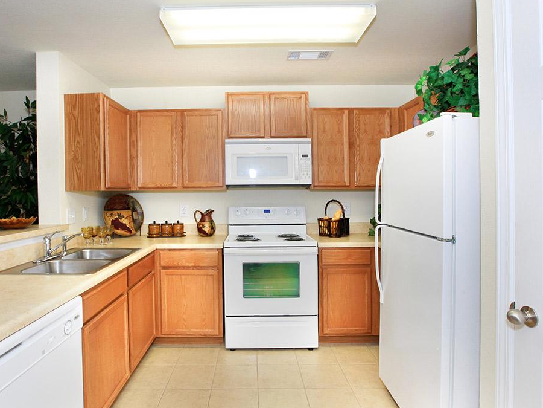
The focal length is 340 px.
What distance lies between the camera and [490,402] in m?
1.31

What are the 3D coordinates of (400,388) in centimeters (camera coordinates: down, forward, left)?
(102, 191, -71)

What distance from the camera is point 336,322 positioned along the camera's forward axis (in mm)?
2879

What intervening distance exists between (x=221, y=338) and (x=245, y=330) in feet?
0.93

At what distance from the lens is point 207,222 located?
10.5 ft

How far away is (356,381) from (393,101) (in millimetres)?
2626

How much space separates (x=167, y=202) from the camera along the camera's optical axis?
346 centimetres

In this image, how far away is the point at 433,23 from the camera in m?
2.35

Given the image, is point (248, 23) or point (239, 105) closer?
point (248, 23)

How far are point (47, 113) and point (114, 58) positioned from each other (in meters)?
0.67

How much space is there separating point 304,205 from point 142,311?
1813mm

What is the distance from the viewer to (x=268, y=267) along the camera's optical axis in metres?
2.79

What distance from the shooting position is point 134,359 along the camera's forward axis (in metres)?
2.25

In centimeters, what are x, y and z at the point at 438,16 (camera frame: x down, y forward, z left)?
(-117, 226, -104)

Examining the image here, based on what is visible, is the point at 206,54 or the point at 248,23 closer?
the point at 248,23

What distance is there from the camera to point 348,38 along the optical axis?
91.2 inches

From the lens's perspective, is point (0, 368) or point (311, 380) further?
point (311, 380)

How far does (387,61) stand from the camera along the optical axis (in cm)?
294

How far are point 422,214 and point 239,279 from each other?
61.3 inches

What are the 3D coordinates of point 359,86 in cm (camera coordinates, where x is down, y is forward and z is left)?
(-117, 355, -87)

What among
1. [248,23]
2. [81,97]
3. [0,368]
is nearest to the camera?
[0,368]

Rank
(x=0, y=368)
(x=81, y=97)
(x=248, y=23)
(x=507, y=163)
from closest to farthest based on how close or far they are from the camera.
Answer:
(x=0, y=368) < (x=507, y=163) < (x=248, y=23) < (x=81, y=97)

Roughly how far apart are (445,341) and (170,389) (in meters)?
1.69
